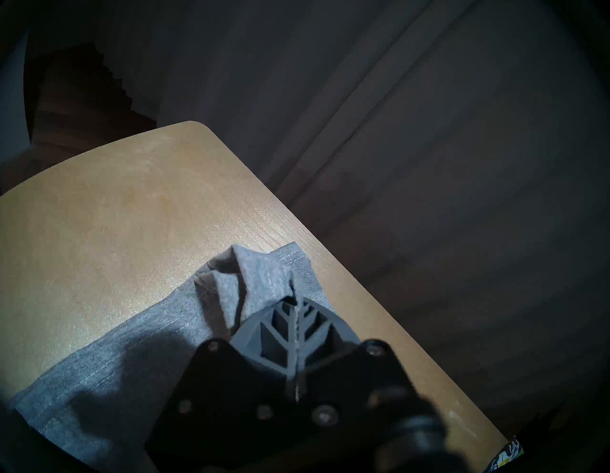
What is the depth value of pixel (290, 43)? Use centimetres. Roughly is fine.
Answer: 61
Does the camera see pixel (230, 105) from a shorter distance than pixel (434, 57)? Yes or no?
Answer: no
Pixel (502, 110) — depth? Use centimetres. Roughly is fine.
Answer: 47
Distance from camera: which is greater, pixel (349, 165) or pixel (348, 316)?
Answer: pixel (349, 165)
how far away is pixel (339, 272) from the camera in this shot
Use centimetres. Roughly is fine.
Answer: 26
